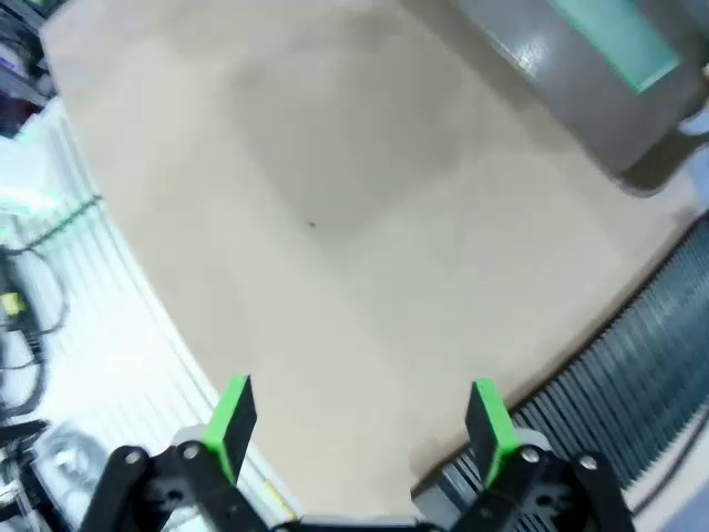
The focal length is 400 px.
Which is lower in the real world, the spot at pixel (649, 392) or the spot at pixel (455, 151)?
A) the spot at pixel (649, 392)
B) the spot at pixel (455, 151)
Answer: B
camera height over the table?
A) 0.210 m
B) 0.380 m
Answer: B
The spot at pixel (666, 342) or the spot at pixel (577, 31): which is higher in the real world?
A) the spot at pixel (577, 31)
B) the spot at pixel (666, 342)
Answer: A
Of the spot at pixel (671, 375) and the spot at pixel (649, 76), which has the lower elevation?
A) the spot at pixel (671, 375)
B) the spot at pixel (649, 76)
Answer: A
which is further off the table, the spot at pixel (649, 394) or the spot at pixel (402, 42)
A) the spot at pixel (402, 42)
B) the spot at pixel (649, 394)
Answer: B
